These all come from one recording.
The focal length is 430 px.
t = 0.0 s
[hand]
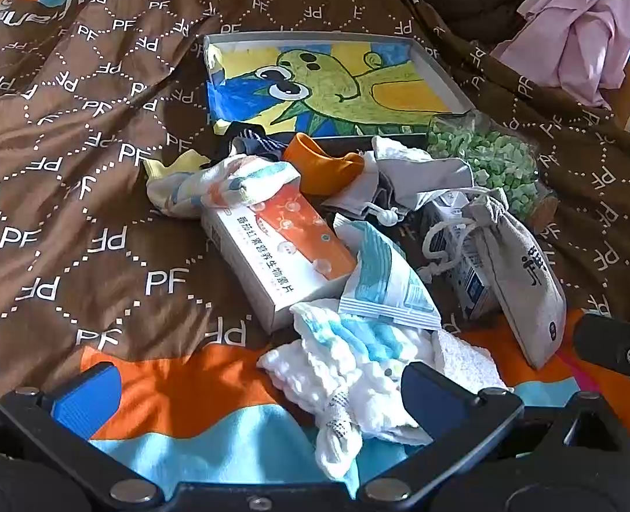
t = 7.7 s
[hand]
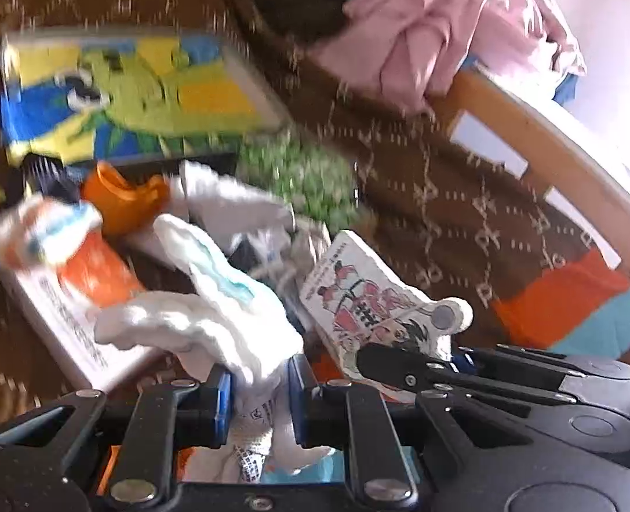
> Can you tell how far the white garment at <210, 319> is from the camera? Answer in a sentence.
In this image, the depth of the white garment at <210, 319> is roughly 139mm.
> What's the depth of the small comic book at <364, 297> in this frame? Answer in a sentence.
The small comic book at <364, 297> is at a depth of 240mm.
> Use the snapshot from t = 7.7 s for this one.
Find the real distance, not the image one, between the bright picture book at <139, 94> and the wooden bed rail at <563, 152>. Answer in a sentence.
The Euclidean distance from the bright picture book at <139, 94> to the wooden bed rail at <563, 152> measures 600mm.
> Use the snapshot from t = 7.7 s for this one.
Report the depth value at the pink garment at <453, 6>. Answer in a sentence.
The pink garment at <453, 6> lies at roughly 589mm from the camera.
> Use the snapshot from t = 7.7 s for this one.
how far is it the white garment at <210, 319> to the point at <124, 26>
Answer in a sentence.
The Euclidean distance from the white garment at <210, 319> to the point at <124, 26> measures 600mm.
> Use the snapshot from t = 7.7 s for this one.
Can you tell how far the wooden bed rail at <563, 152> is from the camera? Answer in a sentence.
The wooden bed rail at <563, 152> appears at a camera distance of 547mm.
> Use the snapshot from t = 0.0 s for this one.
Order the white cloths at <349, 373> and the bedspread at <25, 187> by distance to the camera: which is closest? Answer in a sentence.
Checking the white cloths at <349, 373> against the bedspread at <25, 187>, the one with less depth is the white cloths.
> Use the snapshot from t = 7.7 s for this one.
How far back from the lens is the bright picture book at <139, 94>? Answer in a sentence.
The scene depth at the bright picture book at <139, 94> is 518mm.
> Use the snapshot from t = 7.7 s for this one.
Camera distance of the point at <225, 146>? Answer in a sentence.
The camera's distance to the point at <225, 146> comes out to 490mm.
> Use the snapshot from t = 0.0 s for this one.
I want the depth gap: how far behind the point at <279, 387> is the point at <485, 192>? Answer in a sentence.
The additional distance from the camera to the point at <485, 192>, beyond the point at <279, 387>, is 77mm.
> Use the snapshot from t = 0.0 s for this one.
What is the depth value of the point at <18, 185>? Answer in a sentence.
Along the camera's viewing axis, the point at <18, 185> is 327mm out.
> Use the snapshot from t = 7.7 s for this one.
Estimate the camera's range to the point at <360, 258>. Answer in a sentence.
The camera sees the point at <360, 258> at a depth of 244mm.
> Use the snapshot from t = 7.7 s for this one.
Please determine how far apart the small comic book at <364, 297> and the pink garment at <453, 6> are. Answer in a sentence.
The 3D distance between the small comic book at <364, 297> and the pink garment at <453, 6> comes to 582mm.
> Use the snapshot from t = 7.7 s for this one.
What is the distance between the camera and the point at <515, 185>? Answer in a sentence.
The point at <515, 185> is at a depth of 506mm.
